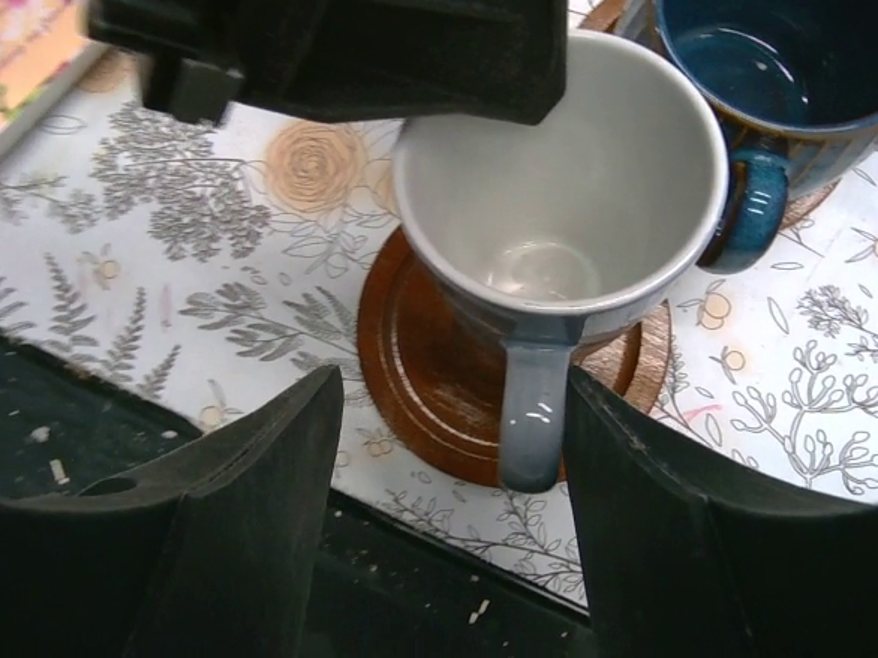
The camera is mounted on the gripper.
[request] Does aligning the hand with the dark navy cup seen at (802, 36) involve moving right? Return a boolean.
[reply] True
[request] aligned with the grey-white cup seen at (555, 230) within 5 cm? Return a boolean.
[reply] True
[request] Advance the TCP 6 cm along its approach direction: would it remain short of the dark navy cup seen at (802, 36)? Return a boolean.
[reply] True
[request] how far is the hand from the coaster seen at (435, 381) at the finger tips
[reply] 5.6 cm
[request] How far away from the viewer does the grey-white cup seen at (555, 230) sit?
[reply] 16.9 cm
